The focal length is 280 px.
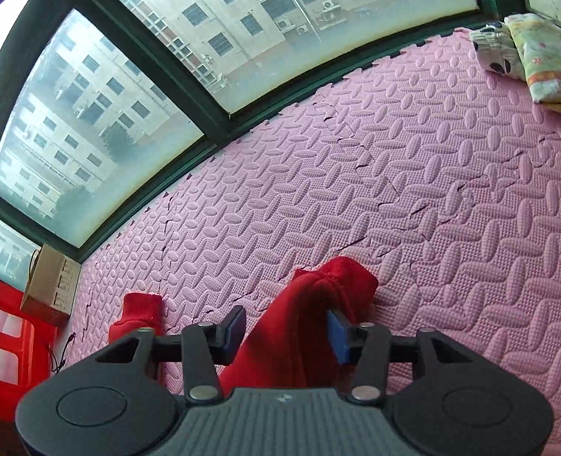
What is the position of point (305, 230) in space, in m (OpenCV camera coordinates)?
(0.023, 0.002, 0.257)

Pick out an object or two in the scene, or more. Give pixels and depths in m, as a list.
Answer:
- brown cardboard box (50, 282): 0.532 m

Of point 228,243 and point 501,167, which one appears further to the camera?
point 228,243

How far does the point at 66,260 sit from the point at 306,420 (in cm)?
83.8

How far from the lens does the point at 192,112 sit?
0.41 meters

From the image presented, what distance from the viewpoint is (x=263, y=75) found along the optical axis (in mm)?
422

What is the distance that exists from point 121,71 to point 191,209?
285mm

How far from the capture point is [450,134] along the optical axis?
0.22m

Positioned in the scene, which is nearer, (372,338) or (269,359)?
(372,338)

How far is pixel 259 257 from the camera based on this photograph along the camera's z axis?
270mm

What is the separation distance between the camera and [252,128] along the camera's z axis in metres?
0.43

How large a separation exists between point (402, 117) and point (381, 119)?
2.5 centimetres

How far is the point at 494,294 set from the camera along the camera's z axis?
138mm

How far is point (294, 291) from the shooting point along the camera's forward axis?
140 millimetres

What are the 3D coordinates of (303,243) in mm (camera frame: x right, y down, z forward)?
(21, 14, 250)

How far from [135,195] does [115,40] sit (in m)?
0.35

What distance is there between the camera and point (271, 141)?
0.37 metres

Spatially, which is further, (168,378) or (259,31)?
(259,31)
